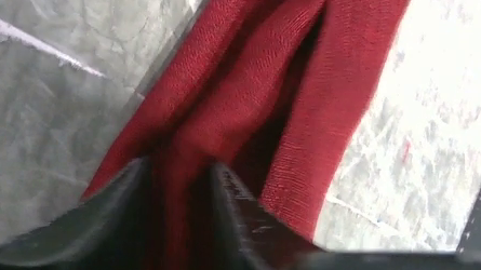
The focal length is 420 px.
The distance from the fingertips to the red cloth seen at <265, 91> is 4.7 centimetres.
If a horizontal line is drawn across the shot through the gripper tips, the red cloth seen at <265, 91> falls above it.
